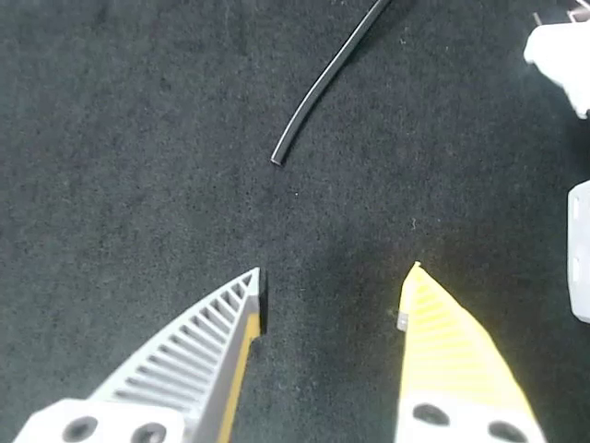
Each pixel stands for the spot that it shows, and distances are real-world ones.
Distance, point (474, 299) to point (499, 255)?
About 1.9 cm

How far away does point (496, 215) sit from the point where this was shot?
About 15.9 cm

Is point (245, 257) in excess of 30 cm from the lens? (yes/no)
No

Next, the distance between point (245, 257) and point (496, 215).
About 9.7 cm

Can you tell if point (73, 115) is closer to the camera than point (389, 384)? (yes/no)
No

